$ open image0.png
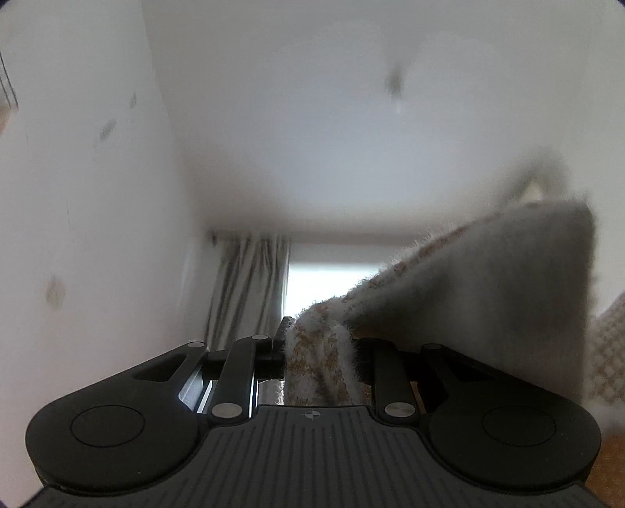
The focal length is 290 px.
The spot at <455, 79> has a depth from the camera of 4 ft.
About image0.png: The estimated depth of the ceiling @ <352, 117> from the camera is 5 ft.
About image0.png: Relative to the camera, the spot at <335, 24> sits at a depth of 4 ft.
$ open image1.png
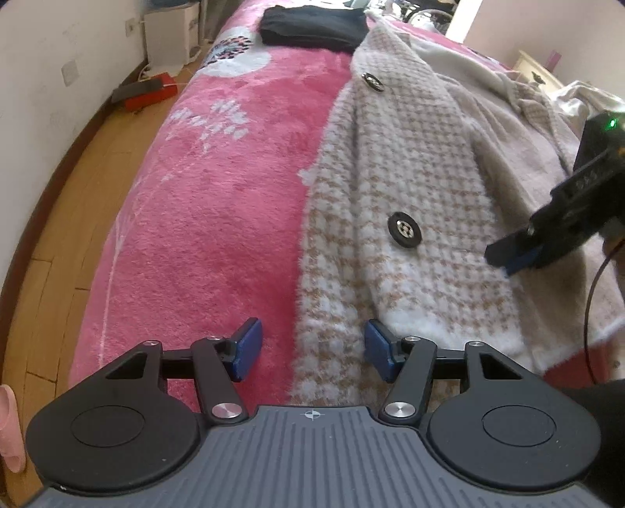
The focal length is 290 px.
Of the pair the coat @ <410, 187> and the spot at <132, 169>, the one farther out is the spot at <132, 169>.
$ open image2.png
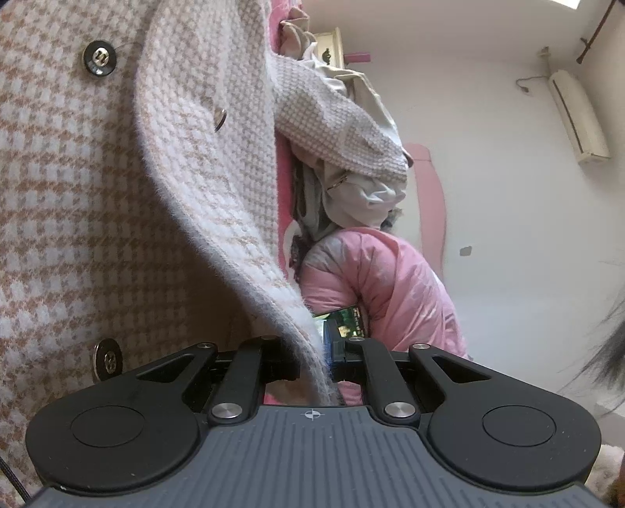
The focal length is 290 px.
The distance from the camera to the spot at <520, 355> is 5 ft.
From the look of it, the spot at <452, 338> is 3 ft from the camera.
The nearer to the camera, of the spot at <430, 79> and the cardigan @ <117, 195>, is the cardigan @ <117, 195>.
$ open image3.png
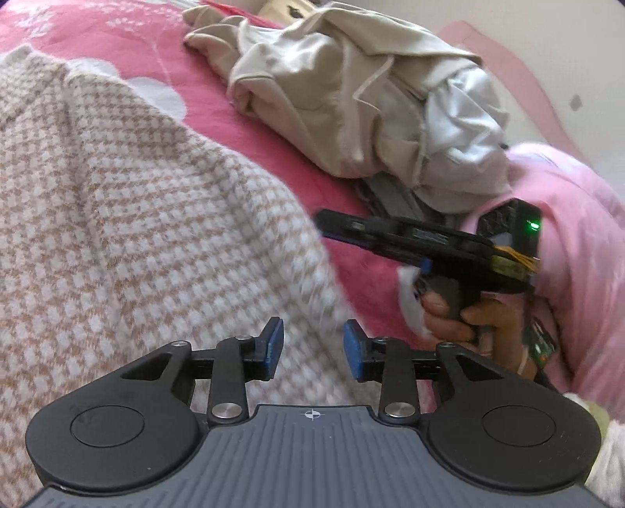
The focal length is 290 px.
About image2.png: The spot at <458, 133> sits 5 ft from the camera.
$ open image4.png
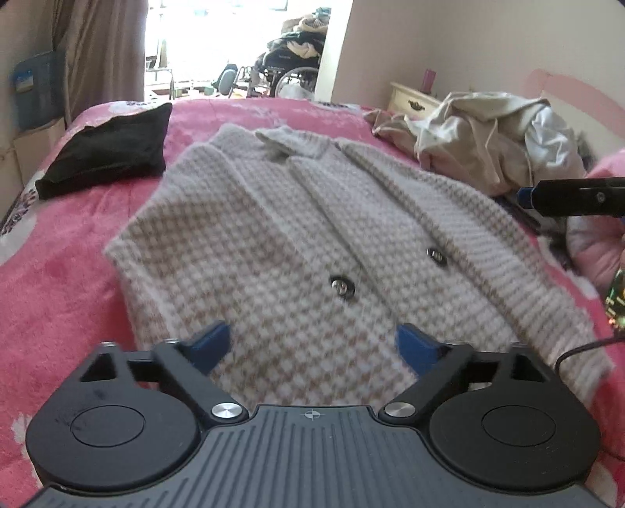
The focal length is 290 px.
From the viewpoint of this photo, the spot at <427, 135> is 2 ft away.
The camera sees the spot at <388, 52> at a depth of 5 ft.
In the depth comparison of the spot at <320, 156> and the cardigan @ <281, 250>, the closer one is the cardigan @ <281, 250>.
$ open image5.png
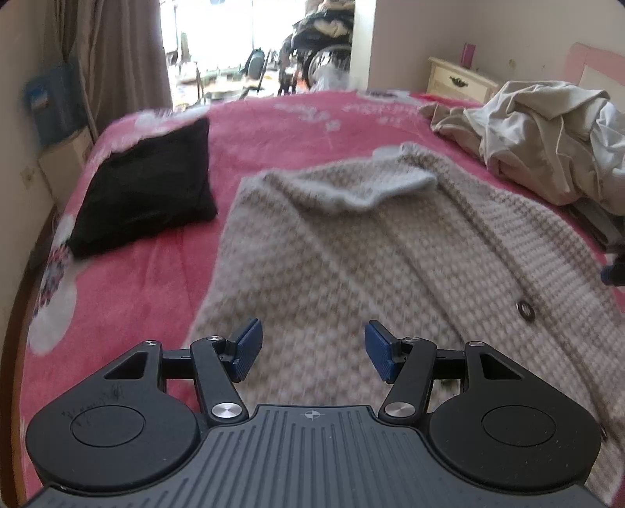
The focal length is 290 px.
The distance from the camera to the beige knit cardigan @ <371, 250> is 1 ft.
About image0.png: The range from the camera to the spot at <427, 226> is 7 ft.
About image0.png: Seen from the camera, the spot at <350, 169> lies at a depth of 6 ft.
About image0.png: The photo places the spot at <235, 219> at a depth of 7 ft.
